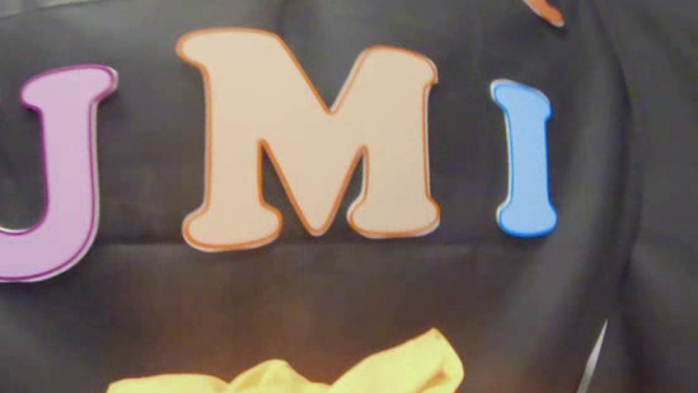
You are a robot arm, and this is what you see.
From the lens, pixel (132, 76) is about 436 mm away.
Pixel (513, 246) appears at a camera distance of 661 mm.
Looking at pixel (29, 177) and pixel (571, 358), what sits nearer the lens is pixel (29, 177).
Seen from the camera, of pixel (448, 204) and pixel (220, 59) the further one is pixel (448, 204).
The range from the camera to pixel (163, 168) is 450 mm.
The direct distance between pixel (132, 76) and pixel (29, 177) works out to 186 mm.
